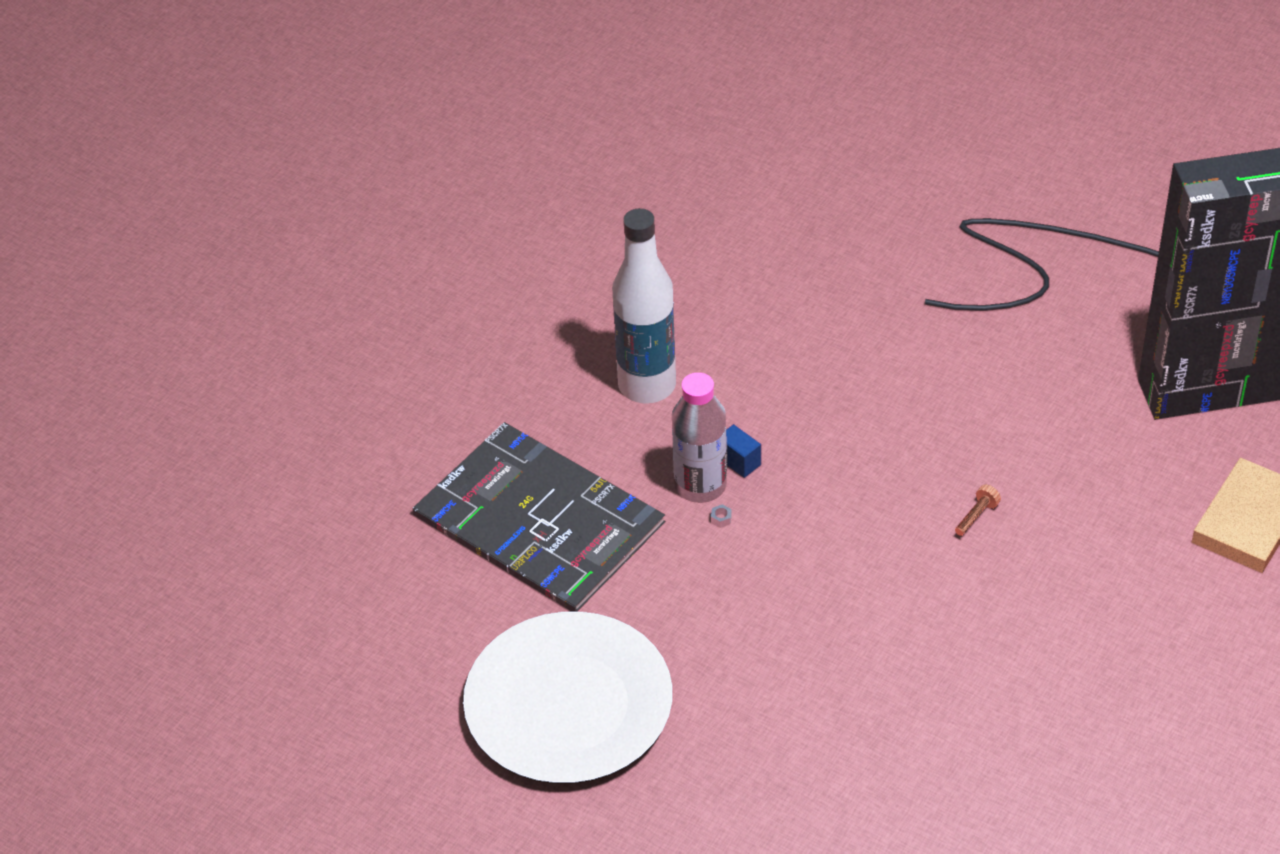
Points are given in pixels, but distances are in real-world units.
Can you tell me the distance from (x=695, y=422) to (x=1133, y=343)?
507mm

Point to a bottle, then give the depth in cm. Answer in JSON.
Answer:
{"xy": [643, 315], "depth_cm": 249.2}

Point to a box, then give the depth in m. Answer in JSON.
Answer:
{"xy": [1243, 517], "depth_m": 2.433}

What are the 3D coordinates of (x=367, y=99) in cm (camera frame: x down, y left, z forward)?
(-37.8, 31.4, 292.0)

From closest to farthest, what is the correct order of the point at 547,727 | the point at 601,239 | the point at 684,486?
the point at 547,727 < the point at 684,486 < the point at 601,239

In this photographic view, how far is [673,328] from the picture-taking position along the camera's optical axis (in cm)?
254.0

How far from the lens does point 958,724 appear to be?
2310mm

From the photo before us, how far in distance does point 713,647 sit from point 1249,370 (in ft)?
2.013

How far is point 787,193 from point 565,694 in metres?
0.712

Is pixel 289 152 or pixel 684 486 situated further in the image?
pixel 289 152

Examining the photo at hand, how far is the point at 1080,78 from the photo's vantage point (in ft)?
9.512

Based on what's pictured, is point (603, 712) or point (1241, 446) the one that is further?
point (1241, 446)

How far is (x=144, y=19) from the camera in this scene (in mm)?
3032

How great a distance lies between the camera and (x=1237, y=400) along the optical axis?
8.356ft

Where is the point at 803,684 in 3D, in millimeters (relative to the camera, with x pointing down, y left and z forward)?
(239, -152, 2346)

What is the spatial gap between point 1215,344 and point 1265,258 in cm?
11.6

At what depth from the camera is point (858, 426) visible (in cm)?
255.6

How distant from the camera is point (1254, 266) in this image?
2.403 meters

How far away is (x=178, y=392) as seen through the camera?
2622 mm
